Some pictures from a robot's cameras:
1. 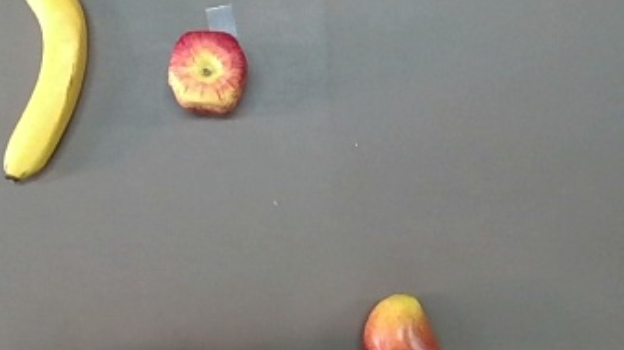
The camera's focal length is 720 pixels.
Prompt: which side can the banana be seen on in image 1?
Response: Left.

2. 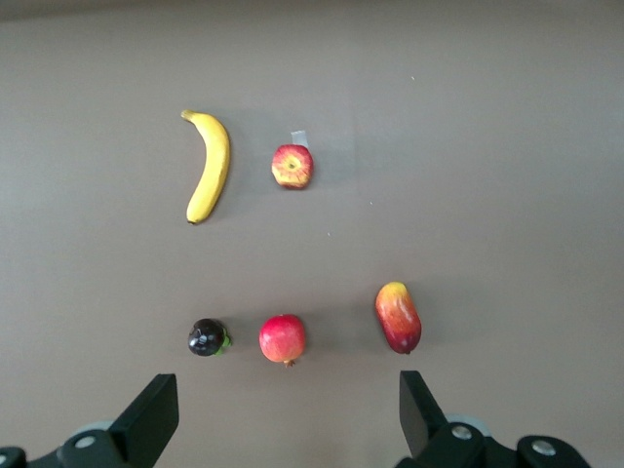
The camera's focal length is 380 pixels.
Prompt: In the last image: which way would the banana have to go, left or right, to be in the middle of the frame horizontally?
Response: Right.

